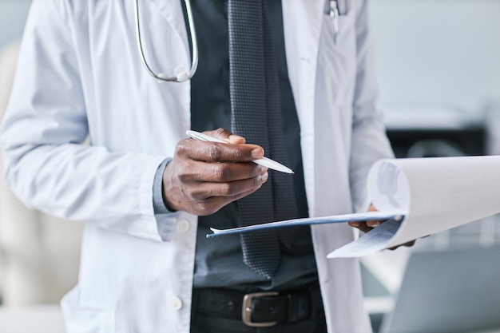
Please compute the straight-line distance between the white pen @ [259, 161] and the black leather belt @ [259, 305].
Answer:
~29 centimeters
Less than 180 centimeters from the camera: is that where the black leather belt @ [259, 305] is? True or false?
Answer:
true
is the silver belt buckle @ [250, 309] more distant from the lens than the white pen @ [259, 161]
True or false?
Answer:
true
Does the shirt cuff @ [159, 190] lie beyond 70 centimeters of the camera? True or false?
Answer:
true
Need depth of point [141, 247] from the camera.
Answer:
Depth: 123 centimeters.
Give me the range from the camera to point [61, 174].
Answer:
It's roughly 121 centimeters from the lens.
